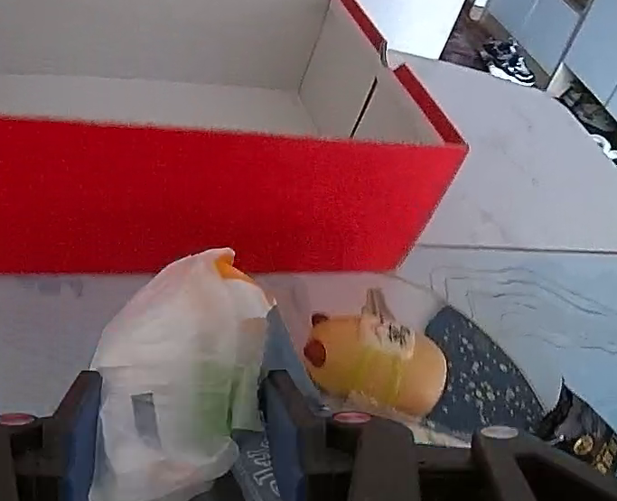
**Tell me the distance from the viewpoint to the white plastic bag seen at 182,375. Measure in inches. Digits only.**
5.6

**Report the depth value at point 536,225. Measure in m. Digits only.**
0.558

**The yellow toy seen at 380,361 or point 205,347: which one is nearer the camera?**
point 205,347

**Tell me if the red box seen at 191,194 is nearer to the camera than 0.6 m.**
Yes.

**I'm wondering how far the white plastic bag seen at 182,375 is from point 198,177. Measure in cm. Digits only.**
19.3

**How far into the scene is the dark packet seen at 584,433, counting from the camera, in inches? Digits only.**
14.3

